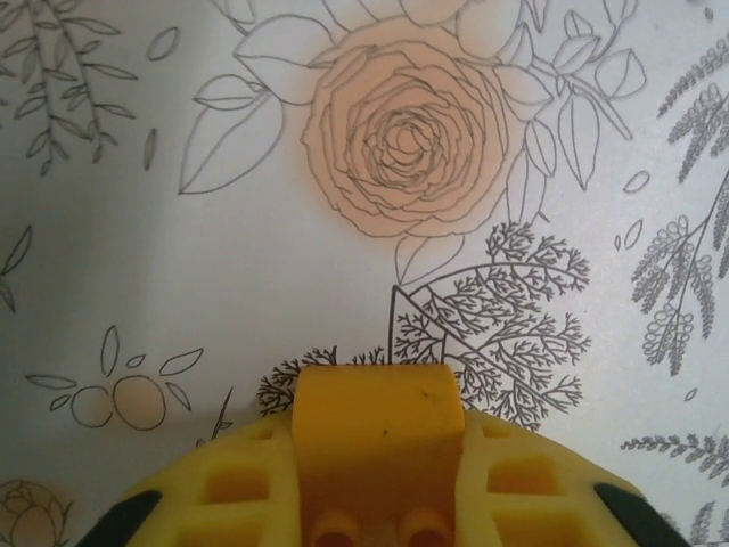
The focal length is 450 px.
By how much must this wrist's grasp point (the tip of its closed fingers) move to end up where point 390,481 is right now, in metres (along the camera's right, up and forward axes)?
(0.002, -0.003, -0.014)

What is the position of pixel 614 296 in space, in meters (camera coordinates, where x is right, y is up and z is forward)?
(0.051, -0.005, 0.092)

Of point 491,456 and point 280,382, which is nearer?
point 491,456

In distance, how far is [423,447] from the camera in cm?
7.9

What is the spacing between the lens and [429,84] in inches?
3.26

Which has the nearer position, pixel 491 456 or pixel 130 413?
pixel 491 456

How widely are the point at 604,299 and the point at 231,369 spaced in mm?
79

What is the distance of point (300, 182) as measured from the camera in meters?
0.086

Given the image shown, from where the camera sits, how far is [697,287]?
0.092 metres

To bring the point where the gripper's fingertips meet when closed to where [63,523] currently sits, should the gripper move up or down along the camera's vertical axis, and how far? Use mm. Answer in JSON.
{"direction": "down", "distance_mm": 22}

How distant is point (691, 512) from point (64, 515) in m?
0.144

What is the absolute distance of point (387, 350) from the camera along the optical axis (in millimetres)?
93

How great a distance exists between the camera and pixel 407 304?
91 mm

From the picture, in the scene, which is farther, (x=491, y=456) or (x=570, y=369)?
(x=570, y=369)

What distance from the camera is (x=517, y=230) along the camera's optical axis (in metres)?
0.089

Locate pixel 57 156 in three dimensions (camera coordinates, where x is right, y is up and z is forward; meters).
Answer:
(-0.059, 0.022, 0.083)

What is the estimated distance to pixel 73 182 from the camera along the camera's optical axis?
8.4cm

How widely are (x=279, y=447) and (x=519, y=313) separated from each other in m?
0.054

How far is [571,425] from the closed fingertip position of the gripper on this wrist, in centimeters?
4.3

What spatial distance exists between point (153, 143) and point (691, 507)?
14.2 centimetres

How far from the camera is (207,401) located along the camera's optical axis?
0.094 meters

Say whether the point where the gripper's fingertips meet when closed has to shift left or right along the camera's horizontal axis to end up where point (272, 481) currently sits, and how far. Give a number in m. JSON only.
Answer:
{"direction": "left", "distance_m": 0.016}

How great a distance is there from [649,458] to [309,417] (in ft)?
0.259

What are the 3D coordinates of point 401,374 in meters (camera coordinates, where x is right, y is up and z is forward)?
(0.007, -0.020, 0.088)

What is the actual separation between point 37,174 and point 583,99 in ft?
0.346
